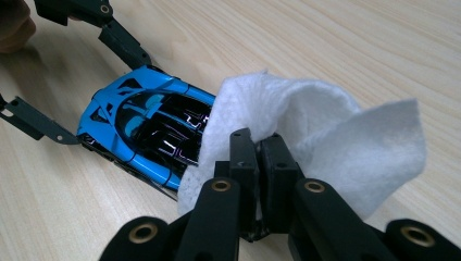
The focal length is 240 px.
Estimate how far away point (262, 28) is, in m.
0.209
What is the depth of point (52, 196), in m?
0.145
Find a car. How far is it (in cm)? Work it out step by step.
Pixel: (146, 114)
Opposite edges: (124, 169), (170, 75)
Apparent size = √((170 − 124)² + (169 − 75)²) = 105 px
Real size ≈ 6.5 cm
Distance from the camera = focal length × real size ÷ apparent size = 240 × 6.5 ÷ 105 = 14.9 cm
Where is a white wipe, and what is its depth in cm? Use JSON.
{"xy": [370, 141], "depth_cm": 9.6}
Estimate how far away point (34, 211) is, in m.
0.142
